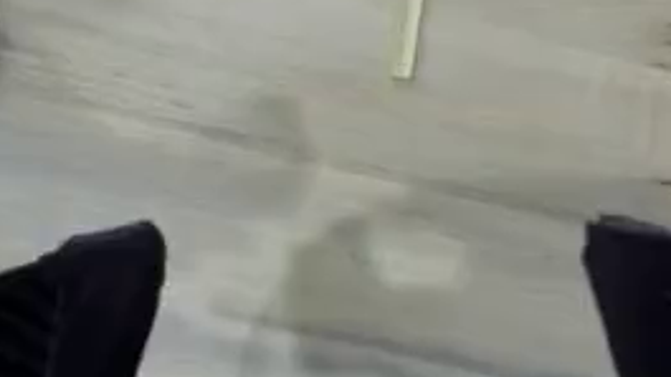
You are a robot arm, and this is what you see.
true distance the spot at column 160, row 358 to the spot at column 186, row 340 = 1.6 centimeters
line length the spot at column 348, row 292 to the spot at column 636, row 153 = 17.1 centimeters
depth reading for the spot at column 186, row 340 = 48.8 centimeters
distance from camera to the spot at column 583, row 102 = 48.9 centimeters
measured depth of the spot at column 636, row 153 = 48.8 centimeters
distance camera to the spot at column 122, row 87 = 49.0 centimeters
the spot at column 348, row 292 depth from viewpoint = 48.8 centimeters
